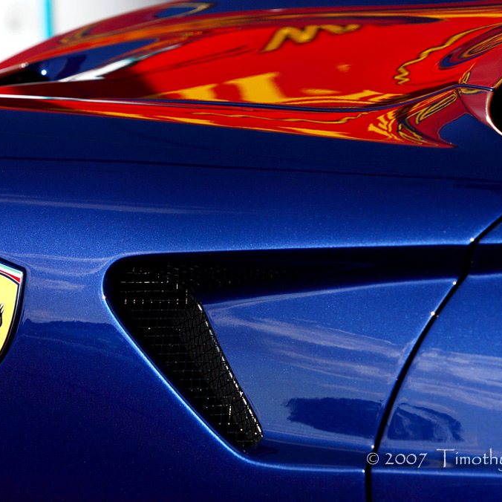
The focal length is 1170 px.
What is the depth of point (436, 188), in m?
1.15
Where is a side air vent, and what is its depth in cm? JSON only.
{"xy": [223, 278], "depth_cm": 119.3}
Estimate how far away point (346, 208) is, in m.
1.16
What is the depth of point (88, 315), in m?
1.20
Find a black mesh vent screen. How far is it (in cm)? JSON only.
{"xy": [185, 348], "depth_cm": 120.2}
